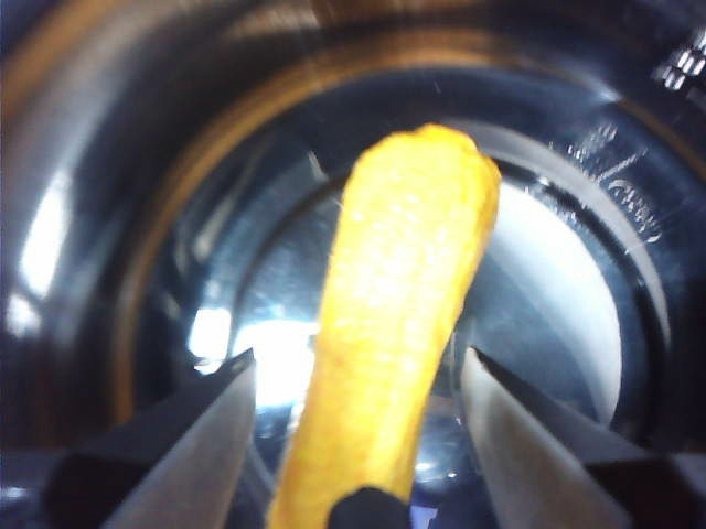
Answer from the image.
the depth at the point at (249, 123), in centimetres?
14.9 cm
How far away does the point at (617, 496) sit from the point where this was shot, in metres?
0.070 m
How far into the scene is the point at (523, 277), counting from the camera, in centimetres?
18.7 cm
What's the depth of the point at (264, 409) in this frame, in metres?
0.190 m
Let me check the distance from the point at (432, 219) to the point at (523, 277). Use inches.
3.5 in
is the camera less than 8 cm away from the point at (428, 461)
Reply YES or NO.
NO
